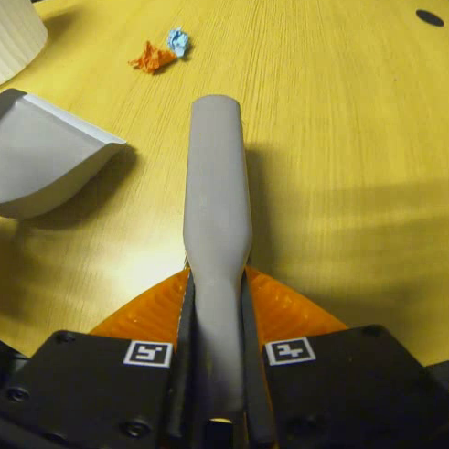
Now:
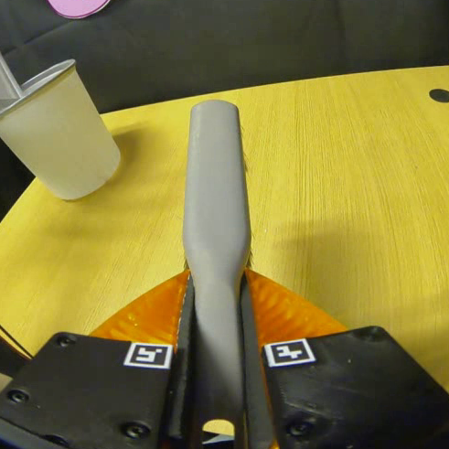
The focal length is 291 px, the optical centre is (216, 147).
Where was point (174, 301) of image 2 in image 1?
on the gripper
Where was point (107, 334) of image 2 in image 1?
on the gripper
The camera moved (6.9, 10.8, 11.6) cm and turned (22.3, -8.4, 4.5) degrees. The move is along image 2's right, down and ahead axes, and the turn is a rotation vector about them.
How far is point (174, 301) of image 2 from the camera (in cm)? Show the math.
Match in image 1: it moves with the camera, so can't triangulate
Depth by eye ≈ 10.8 cm
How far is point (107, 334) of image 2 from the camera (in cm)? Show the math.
Match in image 1: it moves with the camera, so can't triangulate
Depth by eye ≈ 7.8 cm
